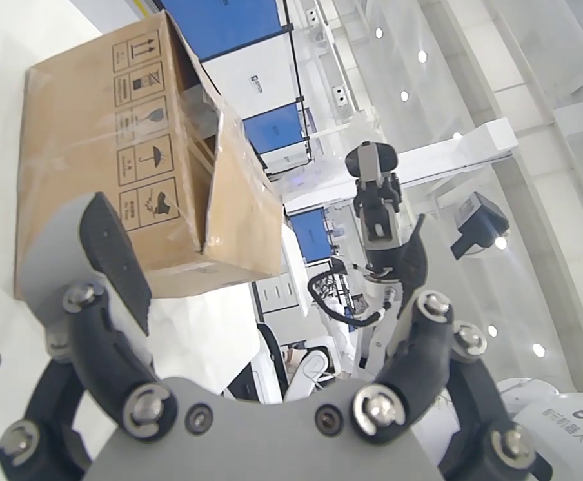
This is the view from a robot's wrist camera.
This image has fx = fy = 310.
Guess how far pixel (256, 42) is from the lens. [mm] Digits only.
2898
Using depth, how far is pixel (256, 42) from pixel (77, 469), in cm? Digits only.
351.9
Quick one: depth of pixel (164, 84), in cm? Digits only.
23.9
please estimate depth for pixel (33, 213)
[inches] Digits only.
9.3
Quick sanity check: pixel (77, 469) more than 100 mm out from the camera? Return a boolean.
False
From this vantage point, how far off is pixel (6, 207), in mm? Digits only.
231
